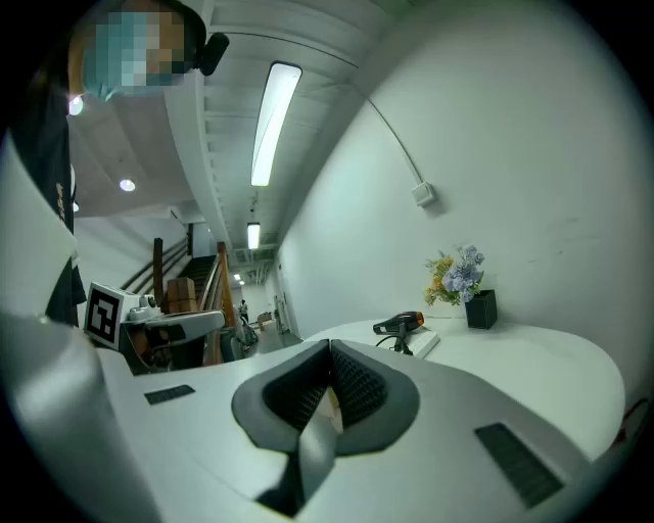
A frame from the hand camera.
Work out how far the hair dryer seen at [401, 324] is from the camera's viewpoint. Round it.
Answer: 2 feet
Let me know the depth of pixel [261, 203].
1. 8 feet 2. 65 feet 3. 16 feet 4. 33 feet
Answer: 1
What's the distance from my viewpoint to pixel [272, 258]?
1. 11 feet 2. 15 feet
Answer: 2
